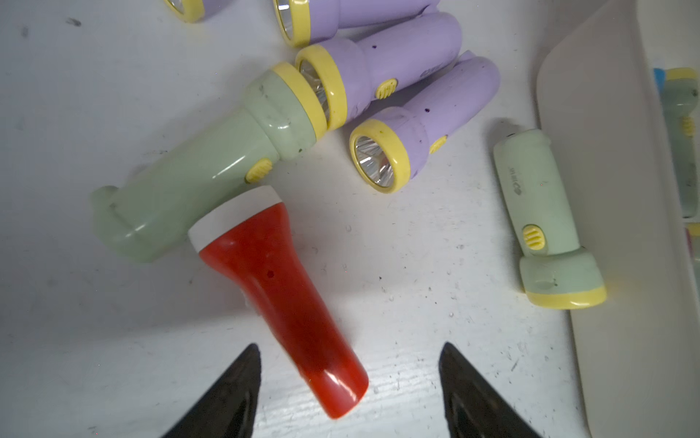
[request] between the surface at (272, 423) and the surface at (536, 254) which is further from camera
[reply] the surface at (536, 254)
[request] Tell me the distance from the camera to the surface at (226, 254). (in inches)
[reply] 4.4 inches
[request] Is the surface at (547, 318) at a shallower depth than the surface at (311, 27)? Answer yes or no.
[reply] no
